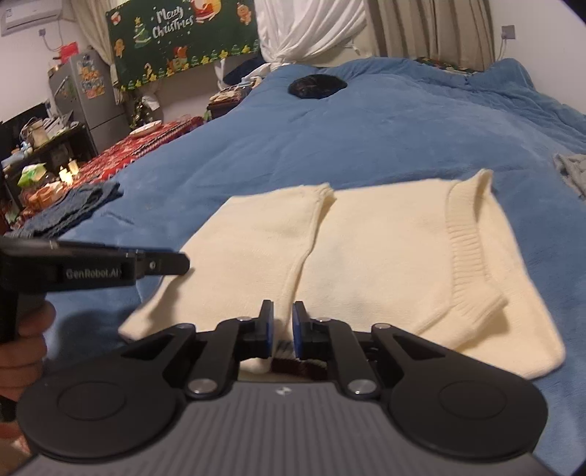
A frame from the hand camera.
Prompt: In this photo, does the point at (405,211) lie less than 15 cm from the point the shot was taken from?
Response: No

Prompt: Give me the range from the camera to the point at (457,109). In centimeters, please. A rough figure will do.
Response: ~40 cm

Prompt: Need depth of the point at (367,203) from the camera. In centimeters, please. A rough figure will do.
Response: ~24 cm

